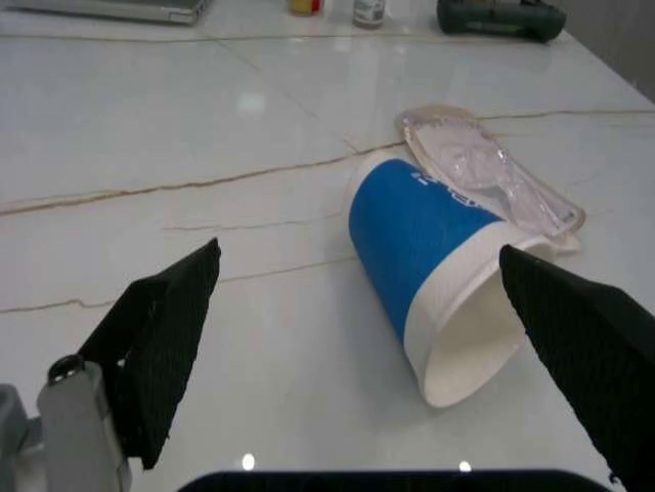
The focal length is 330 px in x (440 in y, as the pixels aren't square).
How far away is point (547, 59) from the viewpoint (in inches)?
20.70

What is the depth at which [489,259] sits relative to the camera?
157 millimetres

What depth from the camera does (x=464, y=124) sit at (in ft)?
1.234

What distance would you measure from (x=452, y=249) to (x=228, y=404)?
0.456ft

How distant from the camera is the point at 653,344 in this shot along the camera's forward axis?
7.0cm

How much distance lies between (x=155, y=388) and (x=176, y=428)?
12.4 centimetres

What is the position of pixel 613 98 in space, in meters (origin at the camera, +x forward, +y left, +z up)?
(0.456, -0.402, 0.156)

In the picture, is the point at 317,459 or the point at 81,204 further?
the point at 81,204

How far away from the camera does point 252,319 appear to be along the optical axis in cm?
22.3

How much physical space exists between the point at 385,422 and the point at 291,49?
1.385ft

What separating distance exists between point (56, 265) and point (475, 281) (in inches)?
10.93

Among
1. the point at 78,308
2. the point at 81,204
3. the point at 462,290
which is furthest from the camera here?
the point at 81,204

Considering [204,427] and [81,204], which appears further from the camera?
[81,204]

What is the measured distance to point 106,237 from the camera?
25.5 centimetres

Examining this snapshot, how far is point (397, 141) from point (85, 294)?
0.978 feet

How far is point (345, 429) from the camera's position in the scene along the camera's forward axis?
186 millimetres

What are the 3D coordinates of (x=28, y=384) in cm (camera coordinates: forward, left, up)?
(18.9, 17.1, -5.9)

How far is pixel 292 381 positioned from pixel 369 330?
2.30 inches

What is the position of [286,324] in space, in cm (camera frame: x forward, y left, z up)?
(22.2, 2.6, -3.8)

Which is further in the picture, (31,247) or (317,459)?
(31,247)

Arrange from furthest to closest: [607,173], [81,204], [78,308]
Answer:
[607,173]
[81,204]
[78,308]

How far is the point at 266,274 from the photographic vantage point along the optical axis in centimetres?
24.6

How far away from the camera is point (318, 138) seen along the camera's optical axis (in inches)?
13.85
